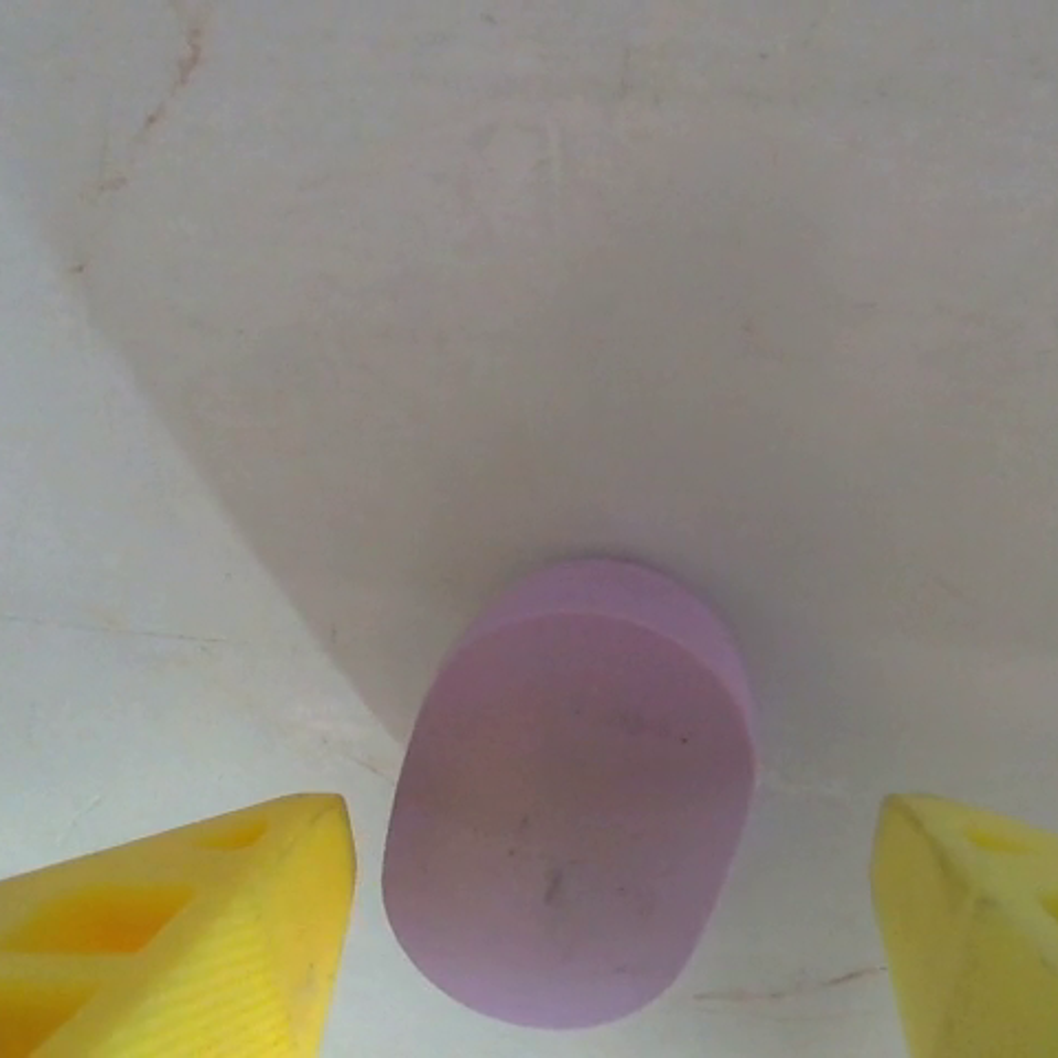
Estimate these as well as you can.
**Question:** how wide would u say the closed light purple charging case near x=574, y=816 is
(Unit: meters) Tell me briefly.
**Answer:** It's about 0.038 meters across.

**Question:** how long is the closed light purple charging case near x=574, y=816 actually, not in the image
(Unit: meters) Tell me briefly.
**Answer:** Probably 0.056 meters.

